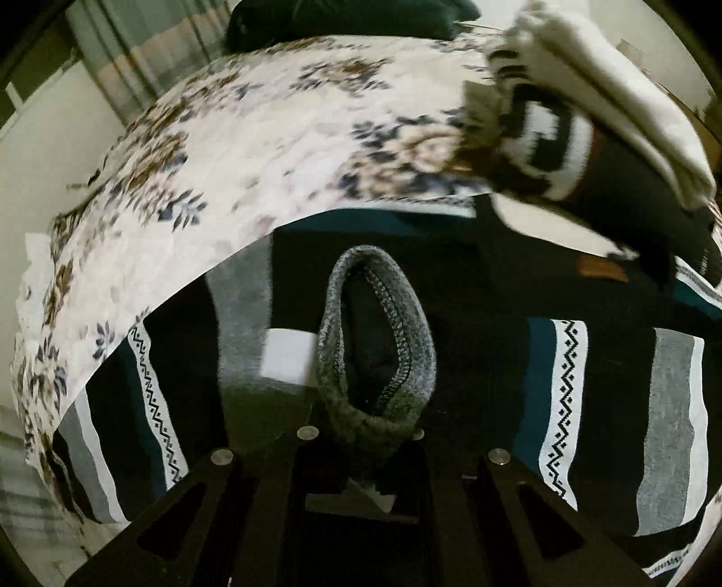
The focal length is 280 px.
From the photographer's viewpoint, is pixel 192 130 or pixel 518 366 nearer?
pixel 518 366

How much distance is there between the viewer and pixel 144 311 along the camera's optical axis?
0.608 ft

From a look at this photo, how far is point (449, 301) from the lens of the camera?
145mm

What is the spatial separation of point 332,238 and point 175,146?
1.233 feet

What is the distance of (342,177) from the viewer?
0.653 feet

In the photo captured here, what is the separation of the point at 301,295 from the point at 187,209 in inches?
6.91

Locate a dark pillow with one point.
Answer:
[352,17]

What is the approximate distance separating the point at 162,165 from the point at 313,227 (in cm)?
32.4

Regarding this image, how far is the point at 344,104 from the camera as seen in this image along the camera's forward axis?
0.259m

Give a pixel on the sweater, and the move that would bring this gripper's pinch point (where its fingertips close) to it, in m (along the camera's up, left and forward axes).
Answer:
(560,388), offset (-0.006, -0.103, -0.017)

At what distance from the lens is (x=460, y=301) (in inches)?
5.66

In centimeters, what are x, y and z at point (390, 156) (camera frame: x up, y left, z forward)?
(11.9, -2.6, 20.1)

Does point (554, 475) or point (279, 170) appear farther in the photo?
point (279, 170)

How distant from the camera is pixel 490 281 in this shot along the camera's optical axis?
0.472ft

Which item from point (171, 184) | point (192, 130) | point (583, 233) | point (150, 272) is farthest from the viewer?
point (192, 130)

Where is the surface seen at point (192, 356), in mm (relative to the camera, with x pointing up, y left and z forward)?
(-33, 106, 158)

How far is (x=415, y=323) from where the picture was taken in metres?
0.129

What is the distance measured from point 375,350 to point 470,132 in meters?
0.213

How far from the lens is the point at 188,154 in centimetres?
29.1
